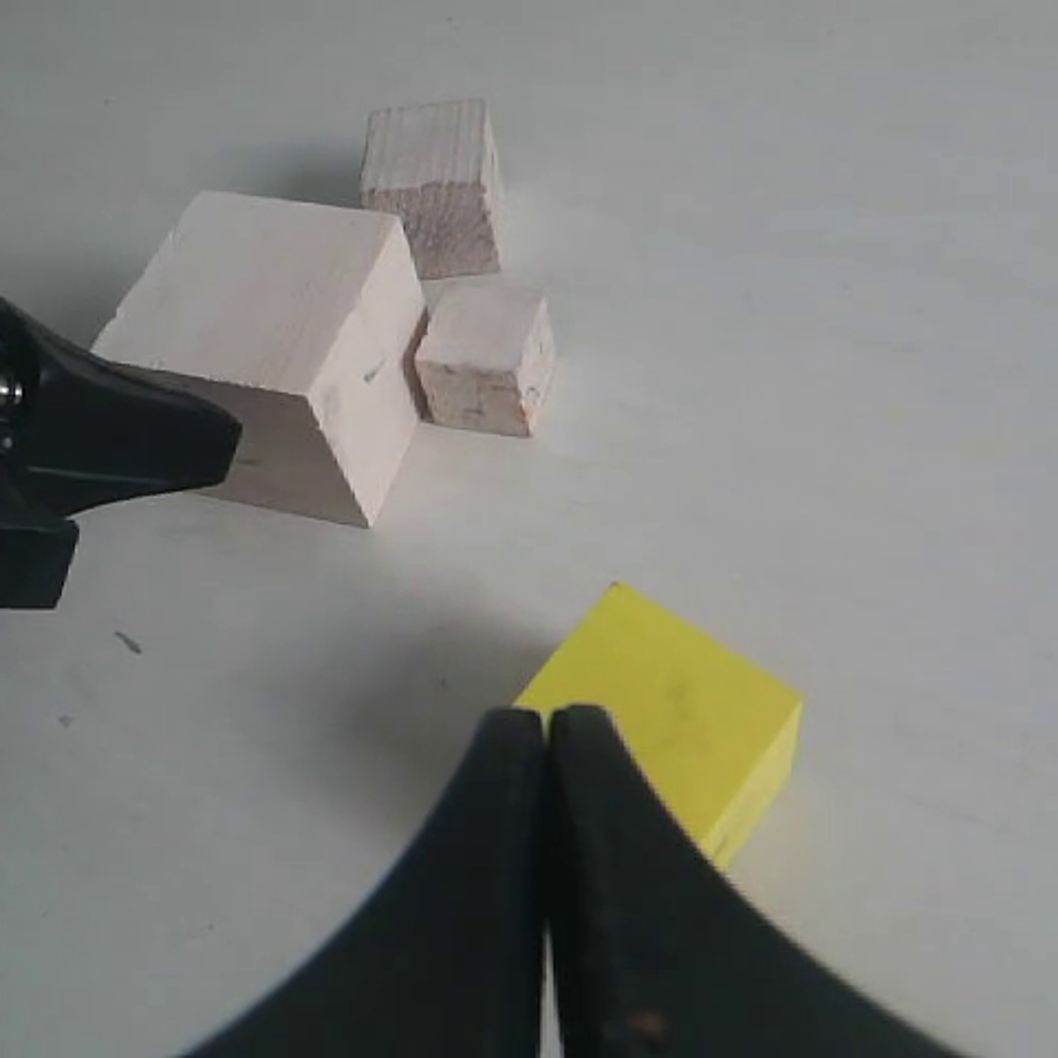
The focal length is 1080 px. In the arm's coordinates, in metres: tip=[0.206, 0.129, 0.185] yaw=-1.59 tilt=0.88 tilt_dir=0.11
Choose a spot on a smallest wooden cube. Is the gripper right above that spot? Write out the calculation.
Smallest wooden cube: pixel (483, 355)
Where the gripper would land: (637, 979)
Error right in the picture ≈ -0.045 m
Error up in the picture ≈ 0.197 m
Picture right, in the arm's axes = (cos(yaw), sin(yaw)) = (cos(-1.59), sin(-1.59)) = (-0.019, -1.000)
Picture up, in the arm's axes = (-sin(yaw), cos(yaw)) = (1.000, -0.019)
Move = error right × picture right + error up × picture up = -0.045 × (-0.019, -1.000) + 0.197 × (1.000, -0.019) = (0.198, 0.041) m
Target = tip + move = (0.206, 0.129) + (0.198, 0.041) = (0.404, 0.170) m
Distance to move = √(0.198² + 0.041²) = 0.202 m
Lined up (within 0.02 m)? 0.202 ≥ 0.02, so no
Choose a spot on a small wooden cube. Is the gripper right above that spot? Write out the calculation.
Small wooden cube: pixel (430, 181)
Where the gripper would land: (637, 979)
Error right in the picture ≈ -0.066 m
Error up in the picture ≈ 0.278 m
Picture right, in the arm's axes = (cos(yaw), sin(yaw)) = (cos(-1.59), sin(-1.59)) = (-0.019, -1.000)
Picture up, in the arm's axes = (-sin(yaw), cos(yaw)) = (1.000, -0.019)
Move = error right × picture right + error up × picture up = -0.066 × (-0.019, -1.000) + 0.278 × (1.000, -0.019) = (0.279, 0.061) m
Target = tip + move = (0.206, 0.129) + (0.279, 0.061) = (0.485, 0.190) m
Distance to move = √(0.279² + 0.061²) = 0.286 m
Lined up (within 0.02 m)? 0.286 ≥ 0.02, so no
